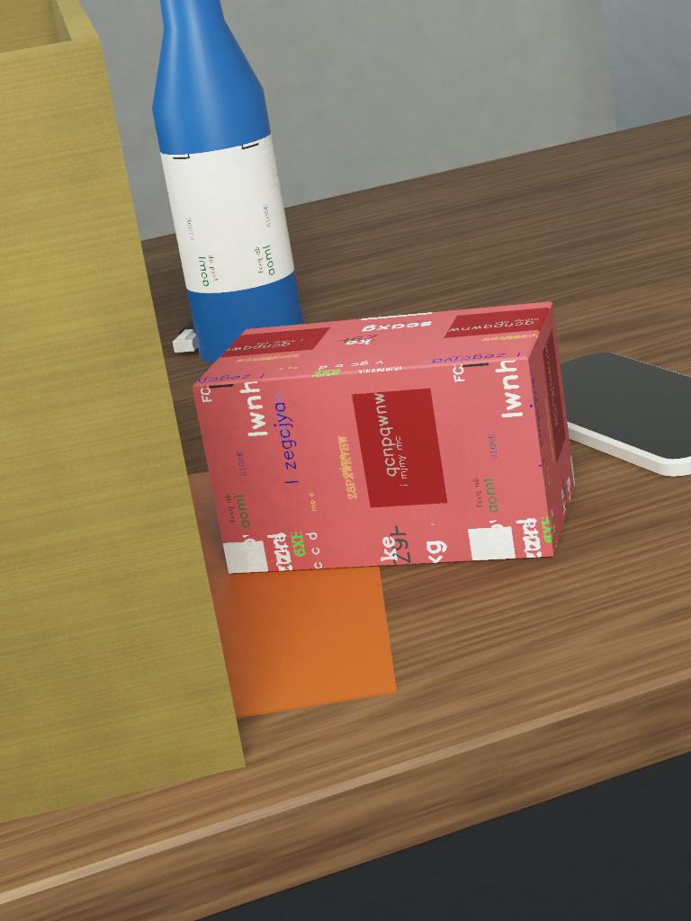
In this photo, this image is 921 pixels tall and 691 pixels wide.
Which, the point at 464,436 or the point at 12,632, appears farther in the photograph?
the point at 464,436

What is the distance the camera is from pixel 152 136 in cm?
419.6

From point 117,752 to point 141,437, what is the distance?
0.324 ft

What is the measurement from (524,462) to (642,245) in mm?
458

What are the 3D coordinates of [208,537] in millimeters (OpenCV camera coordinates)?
(-56, 31, 728)

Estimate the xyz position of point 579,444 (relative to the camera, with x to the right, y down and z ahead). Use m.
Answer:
(0.100, -0.007, 0.764)

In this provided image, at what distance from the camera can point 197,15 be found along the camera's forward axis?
919 mm

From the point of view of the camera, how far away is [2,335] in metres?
0.492

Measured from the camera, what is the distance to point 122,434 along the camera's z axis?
19.93 inches

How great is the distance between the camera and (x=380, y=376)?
2.111 ft

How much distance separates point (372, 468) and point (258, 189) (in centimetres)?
32.5

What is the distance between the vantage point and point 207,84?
3.019 ft

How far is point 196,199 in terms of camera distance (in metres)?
0.939

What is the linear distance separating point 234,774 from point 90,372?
13.2 cm

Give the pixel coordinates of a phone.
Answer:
[630,411]

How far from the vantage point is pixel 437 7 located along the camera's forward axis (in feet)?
12.401

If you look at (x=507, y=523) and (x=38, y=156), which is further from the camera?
(x=507, y=523)

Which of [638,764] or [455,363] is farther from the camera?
[455,363]
